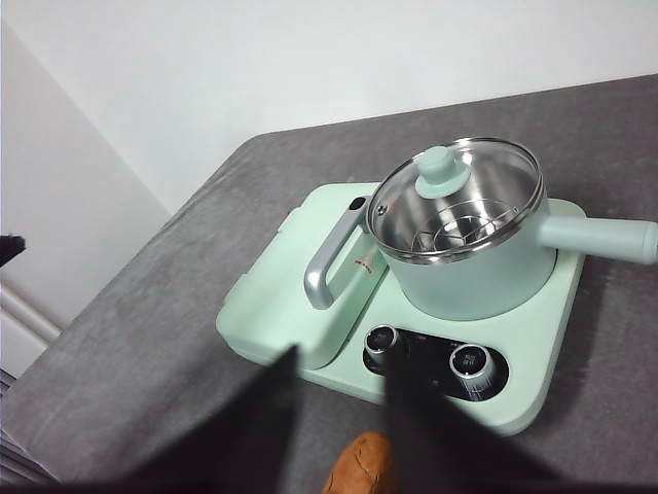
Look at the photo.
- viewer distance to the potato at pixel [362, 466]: 15 inches
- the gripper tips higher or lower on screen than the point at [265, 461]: Higher
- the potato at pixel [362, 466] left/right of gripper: Right
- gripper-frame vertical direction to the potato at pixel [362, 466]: Down
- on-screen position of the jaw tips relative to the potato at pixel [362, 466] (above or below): Above
